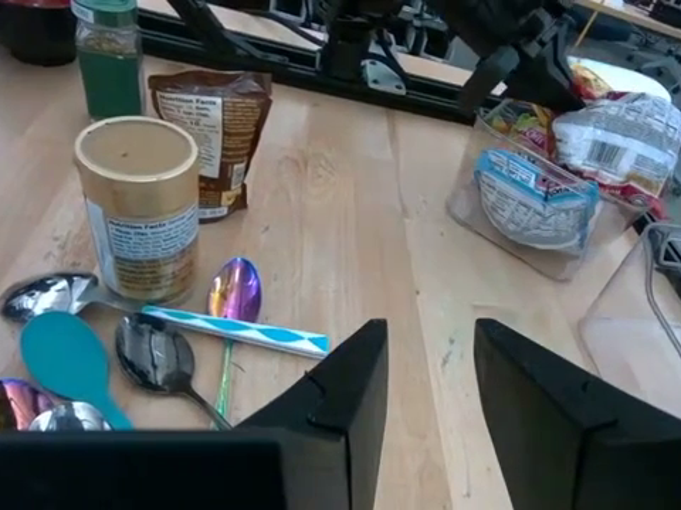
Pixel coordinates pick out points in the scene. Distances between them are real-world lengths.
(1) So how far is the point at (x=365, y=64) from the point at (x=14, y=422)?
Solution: approx. 0.523 meters
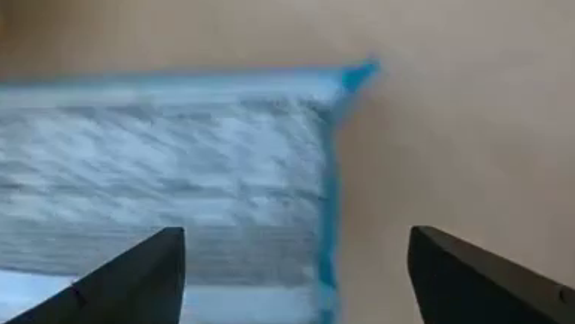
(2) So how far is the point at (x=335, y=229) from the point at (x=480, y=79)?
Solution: approx. 0.065 meters
